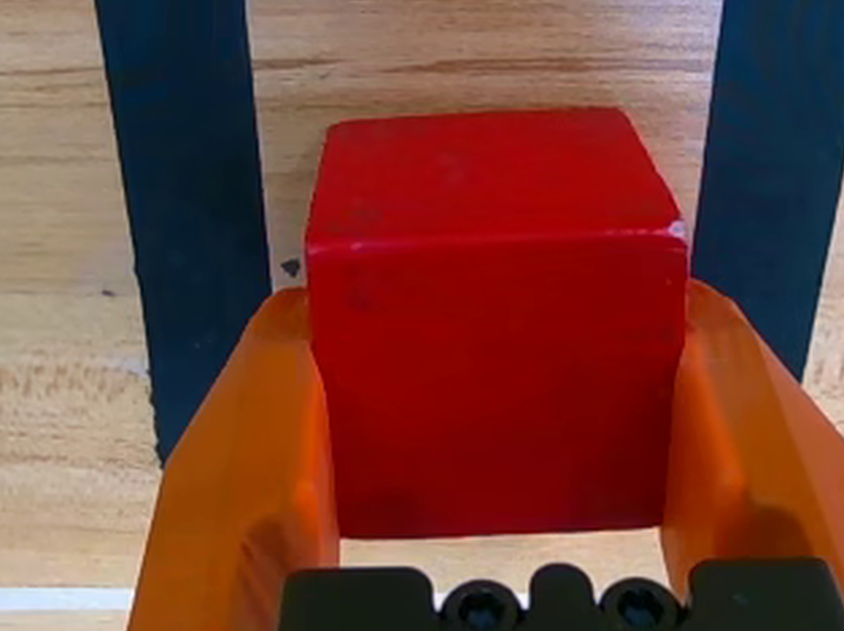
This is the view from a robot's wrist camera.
Does a 2.2 inches opening suffice to grasp the red cube at (494, 254) across its width?
A. Yes B. No
-> A
i need the depth for the red cube at (494, 254)
A. 7.8 inches B. 4.2 inches
-> B
